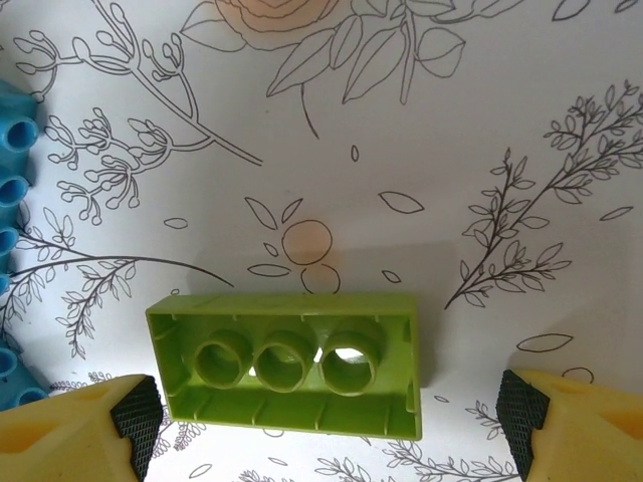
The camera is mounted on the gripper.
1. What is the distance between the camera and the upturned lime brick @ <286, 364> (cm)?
about 9.8 cm
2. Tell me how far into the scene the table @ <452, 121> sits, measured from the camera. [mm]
about 81 mm
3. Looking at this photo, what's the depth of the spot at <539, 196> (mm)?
about 80 mm
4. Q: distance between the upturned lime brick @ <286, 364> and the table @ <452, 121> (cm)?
about 6.8 cm
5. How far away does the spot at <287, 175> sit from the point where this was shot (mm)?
about 92 mm
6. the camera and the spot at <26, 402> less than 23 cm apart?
yes
